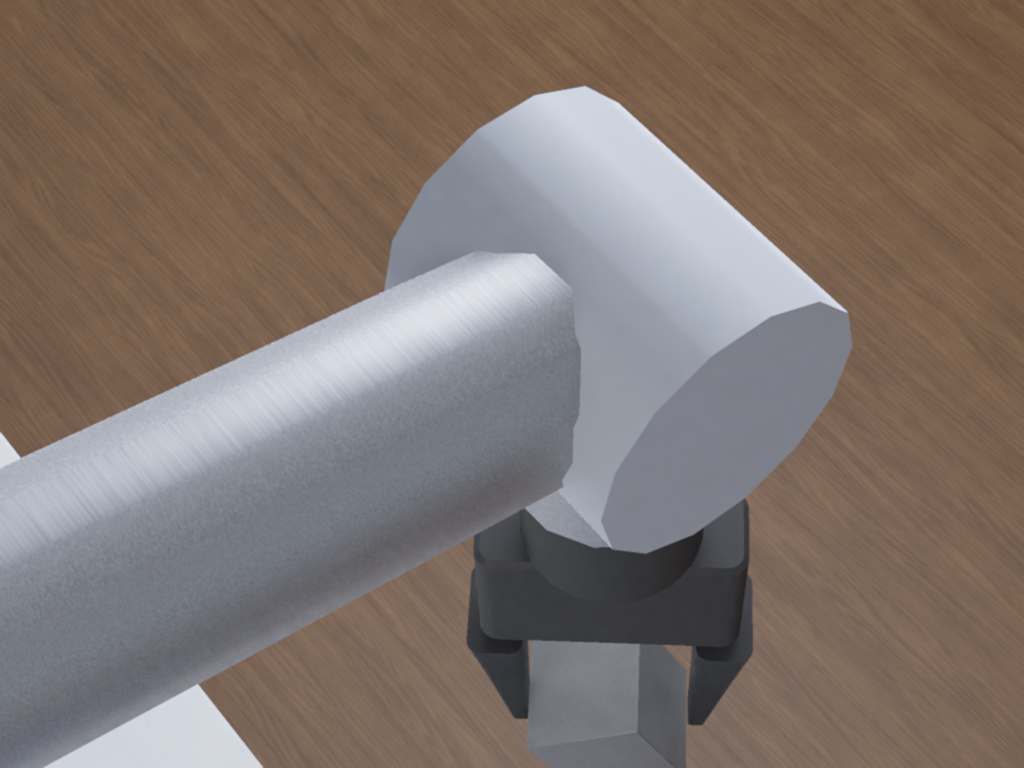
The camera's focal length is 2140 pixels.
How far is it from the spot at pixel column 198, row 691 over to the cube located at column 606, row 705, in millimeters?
356
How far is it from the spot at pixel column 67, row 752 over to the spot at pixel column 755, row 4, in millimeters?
2063
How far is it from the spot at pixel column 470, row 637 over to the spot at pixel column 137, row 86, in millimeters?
1755
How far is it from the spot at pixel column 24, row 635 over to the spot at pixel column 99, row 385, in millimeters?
1718
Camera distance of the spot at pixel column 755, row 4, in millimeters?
2454
